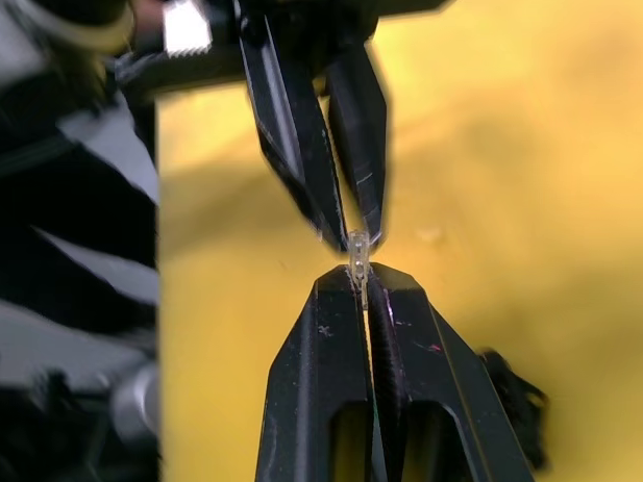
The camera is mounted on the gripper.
point [334, 145] depth estimate - 4 inches
3D dist point [374, 281] to point [162, 158] - 13 inches
point [162, 158] distance from viewpoint - 14 inches
camera-nearest of point [295, 24] and point [374, 281] - point [374, 281]
point [311, 157] depth (from camera) - 4 inches
distance camera to point [346, 245] - 4 inches
